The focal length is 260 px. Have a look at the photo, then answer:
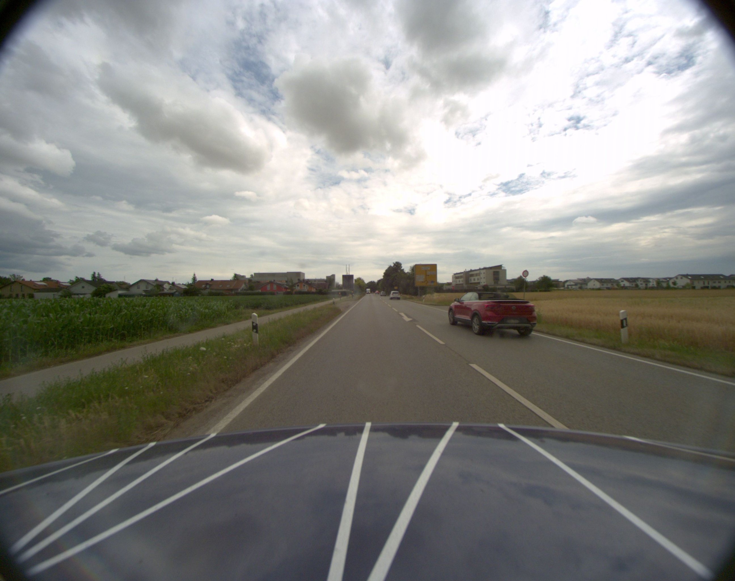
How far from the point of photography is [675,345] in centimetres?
683

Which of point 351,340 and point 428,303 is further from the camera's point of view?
point 428,303

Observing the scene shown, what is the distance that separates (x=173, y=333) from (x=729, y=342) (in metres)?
18.5

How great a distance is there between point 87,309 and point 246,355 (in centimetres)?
839

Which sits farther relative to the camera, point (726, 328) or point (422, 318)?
point (422, 318)

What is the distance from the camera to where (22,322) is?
24.5ft

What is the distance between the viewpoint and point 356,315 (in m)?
17.7

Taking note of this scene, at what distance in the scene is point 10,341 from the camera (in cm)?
669

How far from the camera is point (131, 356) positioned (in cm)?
784

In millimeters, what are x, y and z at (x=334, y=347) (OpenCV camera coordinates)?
(-1040, 1616, 7708)

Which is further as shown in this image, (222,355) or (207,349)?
(207,349)

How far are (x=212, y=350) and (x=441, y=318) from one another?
1177cm

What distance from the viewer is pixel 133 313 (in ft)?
35.4

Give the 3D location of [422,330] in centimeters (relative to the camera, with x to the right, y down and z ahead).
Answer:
(216, 150, 1049)

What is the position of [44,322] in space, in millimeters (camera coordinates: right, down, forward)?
(-9880, 897, 7847)

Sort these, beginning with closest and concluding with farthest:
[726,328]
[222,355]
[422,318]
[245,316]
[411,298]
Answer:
1. [222,355]
2. [726,328]
3. [422,318]
4. [245,316]
5. [411,298]

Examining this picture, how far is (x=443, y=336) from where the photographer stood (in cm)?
906

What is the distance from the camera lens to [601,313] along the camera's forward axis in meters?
10.9

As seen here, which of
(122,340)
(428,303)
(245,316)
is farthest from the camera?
(428,303)

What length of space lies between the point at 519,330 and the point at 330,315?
1101cm

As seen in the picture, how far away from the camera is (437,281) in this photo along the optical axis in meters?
41.0

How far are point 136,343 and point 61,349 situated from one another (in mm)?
1861

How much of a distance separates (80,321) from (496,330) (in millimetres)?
13770
